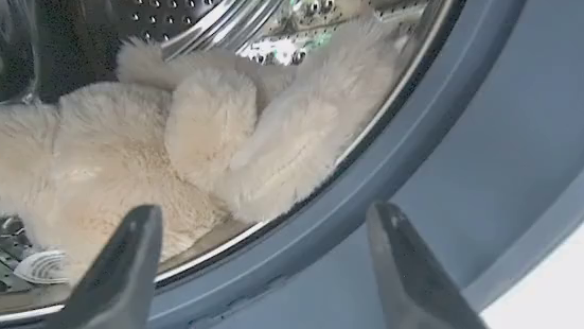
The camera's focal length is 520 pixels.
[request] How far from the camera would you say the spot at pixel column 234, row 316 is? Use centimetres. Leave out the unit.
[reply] 22.1
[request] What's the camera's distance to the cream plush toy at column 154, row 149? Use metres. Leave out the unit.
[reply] 0.258
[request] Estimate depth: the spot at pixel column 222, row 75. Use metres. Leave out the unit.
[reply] 0.268
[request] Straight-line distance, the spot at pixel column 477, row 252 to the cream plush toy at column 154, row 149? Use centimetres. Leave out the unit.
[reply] 15.9
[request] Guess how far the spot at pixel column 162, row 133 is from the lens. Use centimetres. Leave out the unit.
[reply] 26.1
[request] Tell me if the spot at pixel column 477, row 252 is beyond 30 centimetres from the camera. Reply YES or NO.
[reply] NO.
